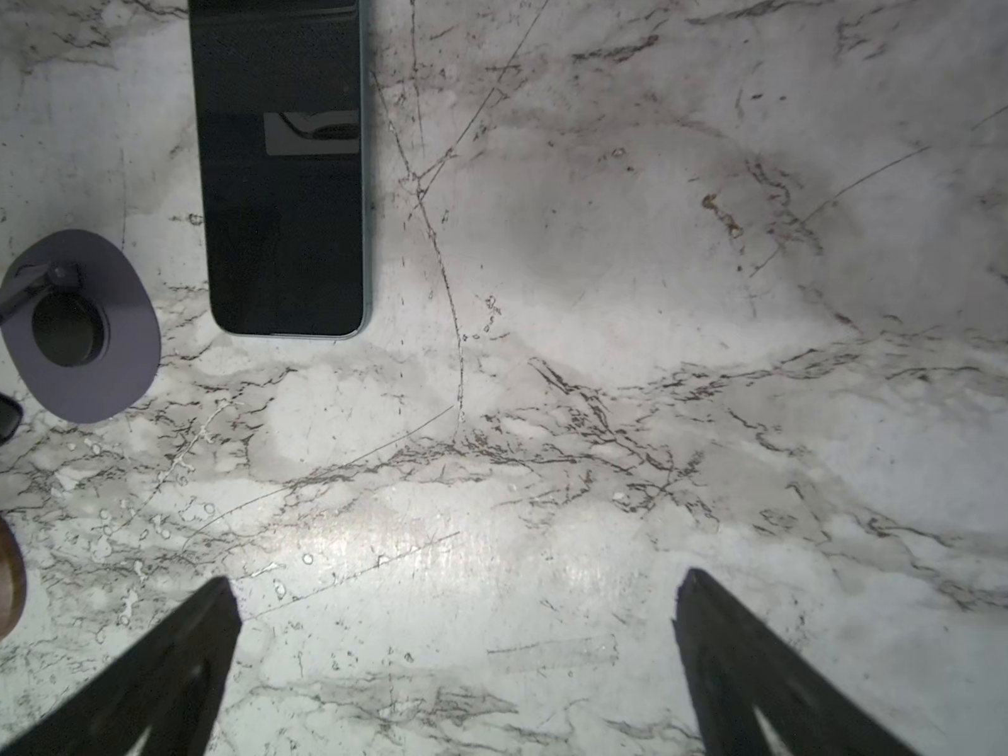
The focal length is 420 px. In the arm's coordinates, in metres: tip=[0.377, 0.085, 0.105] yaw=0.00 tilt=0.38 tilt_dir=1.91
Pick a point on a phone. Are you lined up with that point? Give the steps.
Phone: at (277, 53)
Spot straight below the gripper: (466, 461)
Gap right in the picture ~ -0.073 m
Gap up in the picture ~ 0.154 m
Picture right, in the arm's axes = (cos(yaw), sin(yaw)) = (cos(0.00), sin(0.00)) = (1.000, 0.000)
Picture up, in the arm's axes = (-sin(yaw), cos(yaw)) = (0.000, 1.000)
Move = gap right * picture right + gap up * picture up = -0.073 * (1.000, 0.000) + 0.154 * (0.000, 1.000) = (-0.073, 0.154) m
Target = tip + move = (0.377, 0.085) + (-0.073, 0.154) = (0.304, 0.239) m
Distance to move = sqrt((-0.073)**2 + 0.154**2) = 0.170 m
Lined up (within 0.02 m)? 0.170 >= 0.02, so no
